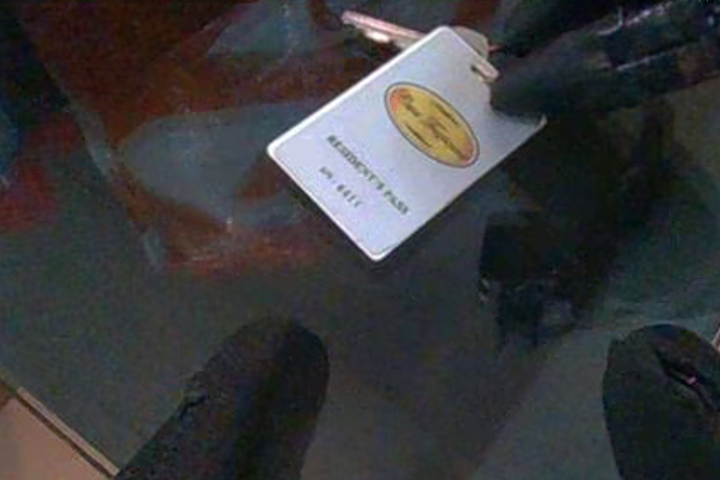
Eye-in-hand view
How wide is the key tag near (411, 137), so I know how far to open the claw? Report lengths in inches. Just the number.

2.2

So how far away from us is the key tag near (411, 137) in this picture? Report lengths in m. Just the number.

0.242

